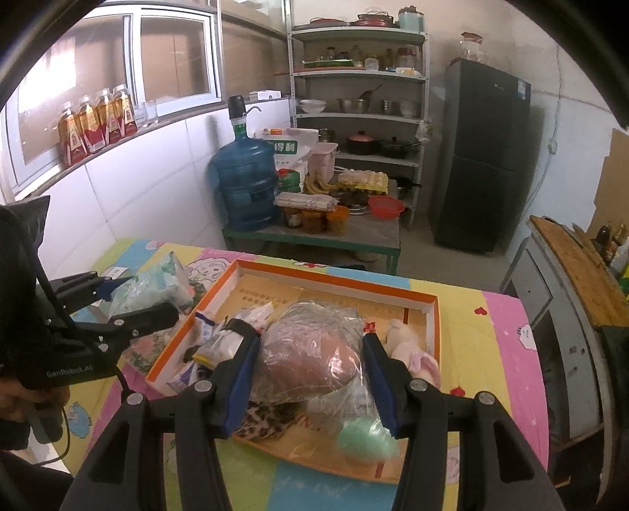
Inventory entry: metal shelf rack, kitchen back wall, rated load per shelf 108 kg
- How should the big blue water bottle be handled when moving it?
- Keep it upright and hold it firmly with both hands, since it could be heavy if it has water in it.
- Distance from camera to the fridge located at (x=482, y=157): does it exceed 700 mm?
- Yep
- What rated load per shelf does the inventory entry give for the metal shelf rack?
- The entry gives a rated load of 108 kg per shelf.
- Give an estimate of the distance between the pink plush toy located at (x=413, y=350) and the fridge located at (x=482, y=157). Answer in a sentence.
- It's about 1711 mm.
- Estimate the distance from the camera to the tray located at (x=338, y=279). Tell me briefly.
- 324 mm, roughly.
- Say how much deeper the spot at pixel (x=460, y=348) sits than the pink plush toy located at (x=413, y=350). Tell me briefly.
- by 56 mm
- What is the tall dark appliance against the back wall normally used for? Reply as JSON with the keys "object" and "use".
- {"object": "fridge", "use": "keeping food and drinks cold"}
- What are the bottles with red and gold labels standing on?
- The window sill
